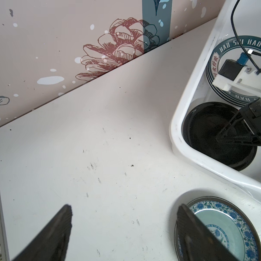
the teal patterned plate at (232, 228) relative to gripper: Right: 21.6cm, down: 20.5cm, forward: 11.1cm
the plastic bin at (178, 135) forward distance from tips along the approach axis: 12.0cm
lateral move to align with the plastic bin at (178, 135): Right: 8.0cm
